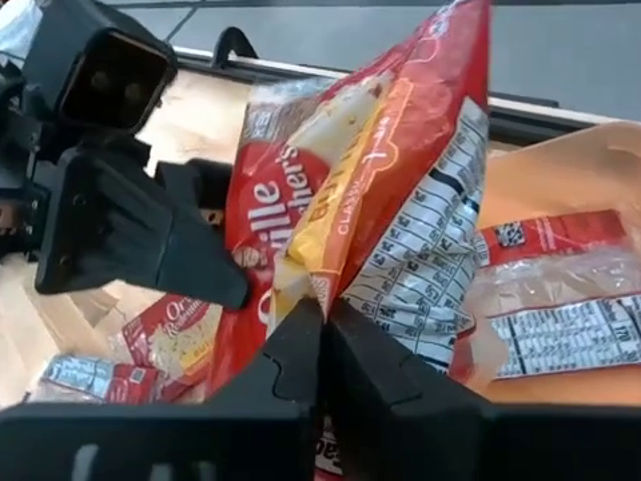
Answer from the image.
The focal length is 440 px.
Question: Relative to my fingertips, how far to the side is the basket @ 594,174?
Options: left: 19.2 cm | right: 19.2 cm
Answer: right: 19.2 cm

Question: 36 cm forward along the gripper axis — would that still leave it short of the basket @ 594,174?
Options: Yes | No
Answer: No

